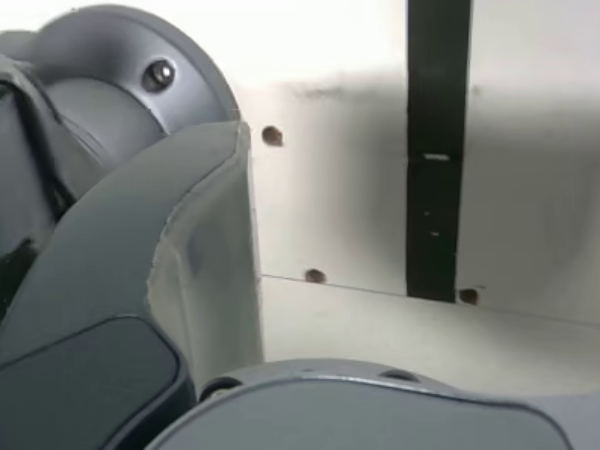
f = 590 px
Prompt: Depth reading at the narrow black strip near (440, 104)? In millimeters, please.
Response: 207 mm.

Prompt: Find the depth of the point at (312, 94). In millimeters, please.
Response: 218 mm.

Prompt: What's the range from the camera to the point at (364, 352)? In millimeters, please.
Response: 287 mm.

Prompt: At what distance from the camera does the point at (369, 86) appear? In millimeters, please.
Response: 210 mm.

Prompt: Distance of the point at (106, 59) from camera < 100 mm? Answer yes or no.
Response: No.

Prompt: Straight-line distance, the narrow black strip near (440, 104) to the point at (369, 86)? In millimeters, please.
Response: 25 mm.

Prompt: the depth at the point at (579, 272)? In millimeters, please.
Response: 230 mm.

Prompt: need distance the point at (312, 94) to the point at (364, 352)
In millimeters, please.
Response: 131 mm.

